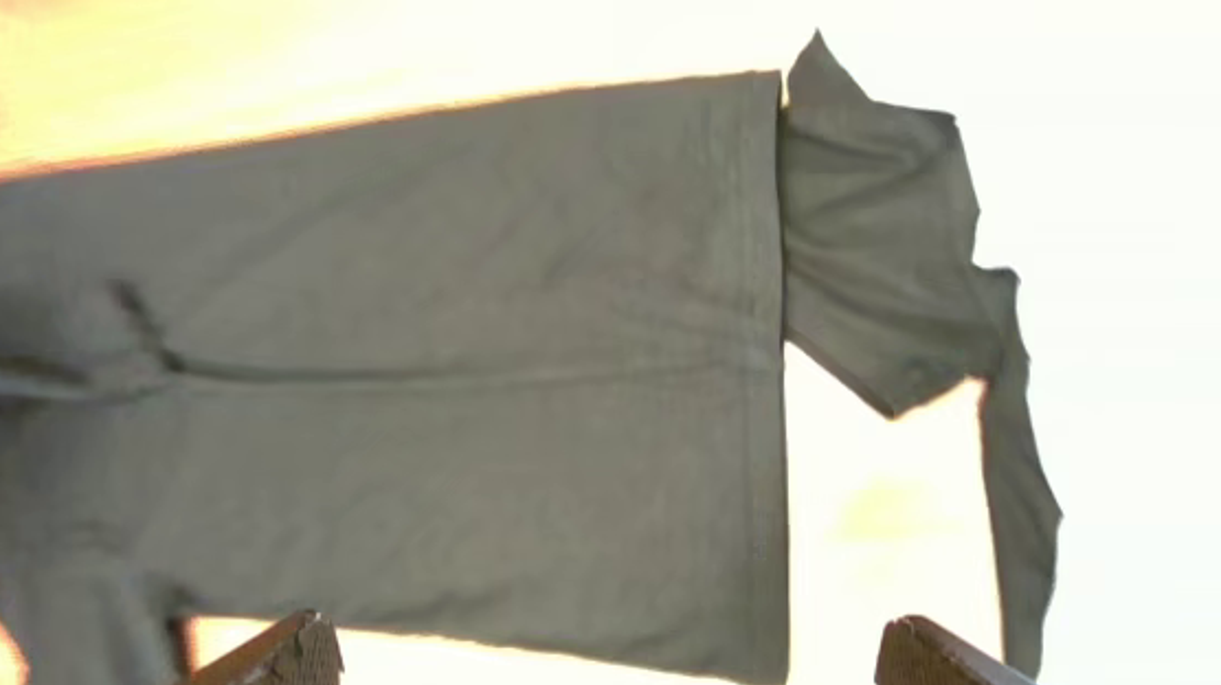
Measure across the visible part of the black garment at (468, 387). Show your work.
True size ≈ 32.0 cm
Edge pixels: (424, 116), (511, 645)
Apparent size = √((511 - 424)² + (645 - 116)²) = 536 px
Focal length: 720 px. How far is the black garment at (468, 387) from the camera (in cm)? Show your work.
Depth = focal length × true size / apparent size = 720 × 32.0 / 536 = 43.0 cm
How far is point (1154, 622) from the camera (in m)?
0.32
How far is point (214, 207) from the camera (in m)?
0.47
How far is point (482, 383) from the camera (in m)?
0.42
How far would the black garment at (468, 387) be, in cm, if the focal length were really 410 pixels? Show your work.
Depth = focal length × true size / apparent size = 410 × 32.0 / 536 = 24.5 cm
